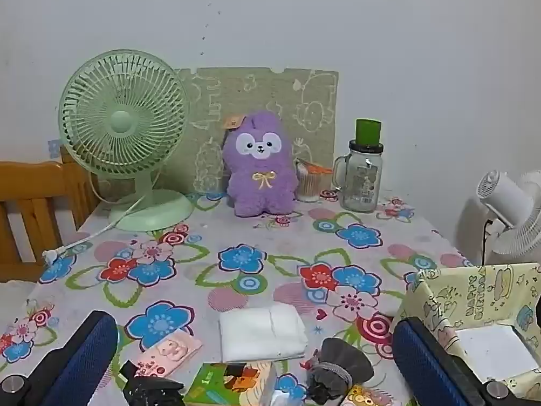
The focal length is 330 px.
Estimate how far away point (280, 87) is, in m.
0.684
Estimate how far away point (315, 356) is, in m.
0.331
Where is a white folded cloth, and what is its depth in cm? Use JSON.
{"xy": [263, 331], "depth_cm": 33.7}
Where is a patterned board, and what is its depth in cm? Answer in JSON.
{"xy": [266, 101], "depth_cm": 69.5}
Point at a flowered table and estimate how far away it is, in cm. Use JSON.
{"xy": [250, 236], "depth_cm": 57.1}
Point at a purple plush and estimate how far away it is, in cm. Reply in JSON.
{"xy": [260, 166], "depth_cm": 63.0}
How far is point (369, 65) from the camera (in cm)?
67.2
